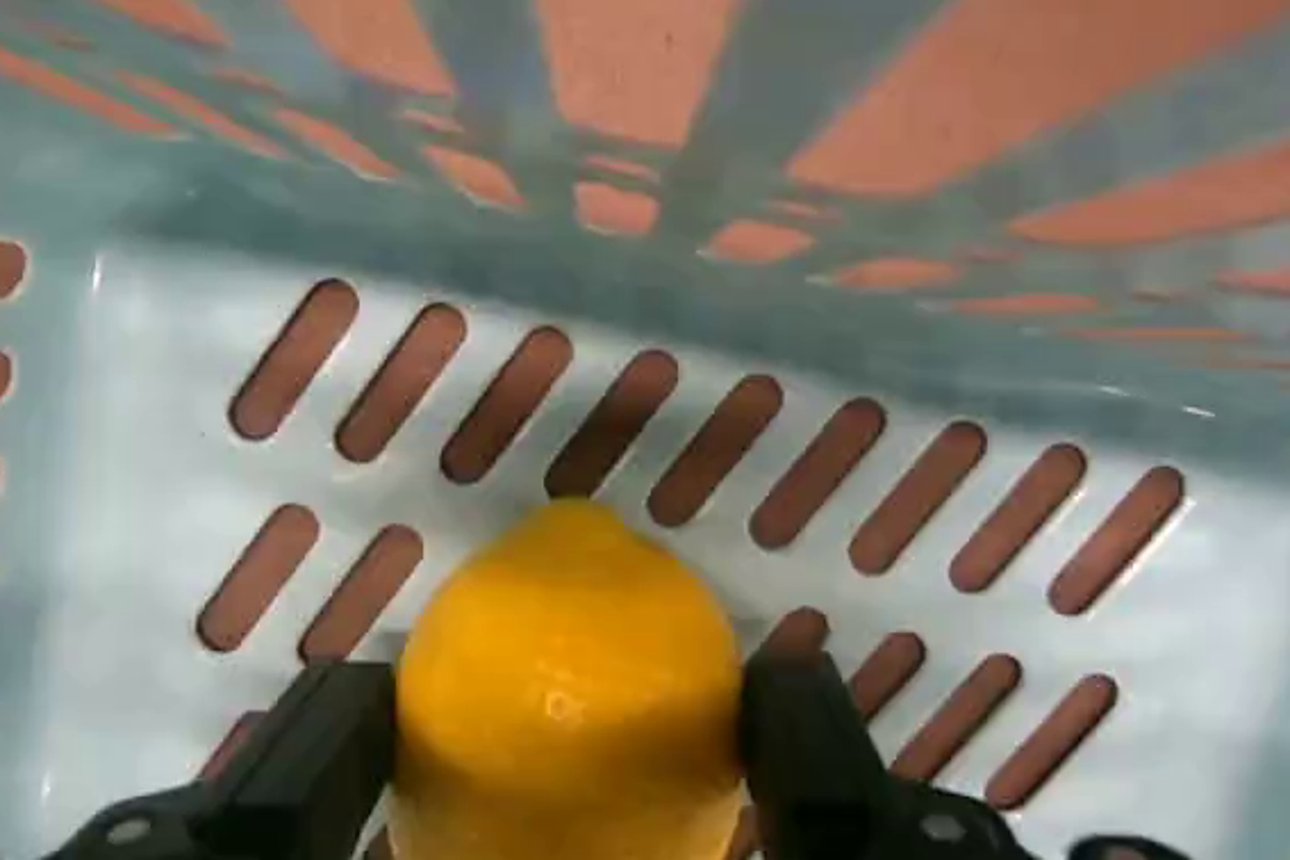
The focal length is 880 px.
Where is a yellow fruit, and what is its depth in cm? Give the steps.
Location: (565, 788)
Edges: (399, 721), (733, 721)
Size in the image = 733 - 399 = 334 px
Real size: about 5.0 cm
Depth = focal length * real size / size in the image = 880 * 5.0 / 334 = 13.2 cm
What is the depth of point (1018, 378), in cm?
17.7
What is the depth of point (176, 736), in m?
0.189
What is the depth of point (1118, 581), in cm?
18.5
